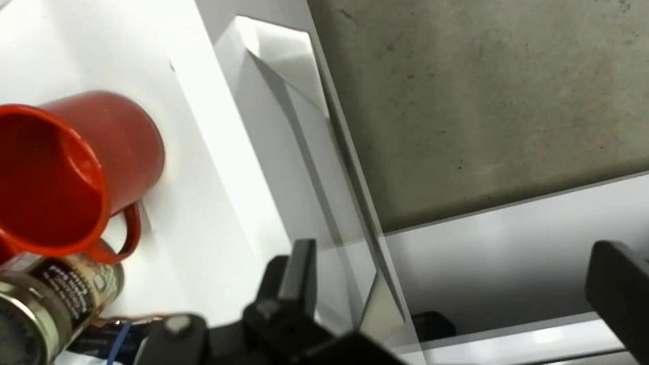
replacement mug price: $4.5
The silver bar handle @ 300,83 nearer to the lens than point 166,90? Write 1 for yes and 0 for no.
1
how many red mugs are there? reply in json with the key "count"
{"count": 1}
Tell me the distance from the viewpoint to point 438,226. In centimetres, please. Reply in plain English.
125.3 cm from the camera.
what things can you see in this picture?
a red mug, a jar with a metal lid, a drawer handle, black gripper fingers
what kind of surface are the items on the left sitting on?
a white drawer or shelf surface
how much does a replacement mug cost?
$4.5
